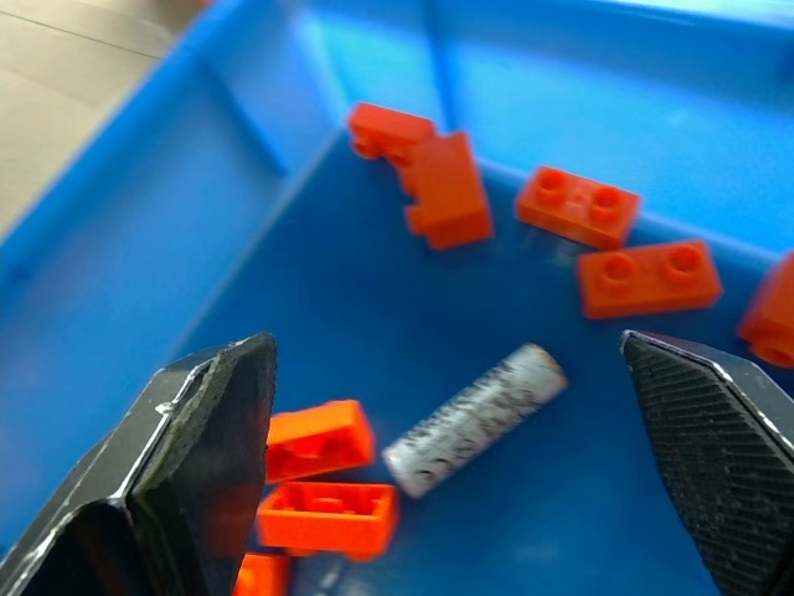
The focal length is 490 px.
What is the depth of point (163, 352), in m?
0.153
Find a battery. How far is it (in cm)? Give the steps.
Pixel: (489, 409)
Opposite edges: (395, 478), (553, 360)
Apparent size = √((553 - 395)² + (478 - 360)²) = 197 px
Real size ≈ 4.7 cm
Depth = focal length · real size / apparent size = 490 · 4.7 / 197 = 11.7 cm
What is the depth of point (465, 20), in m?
0.122
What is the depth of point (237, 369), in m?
0.076
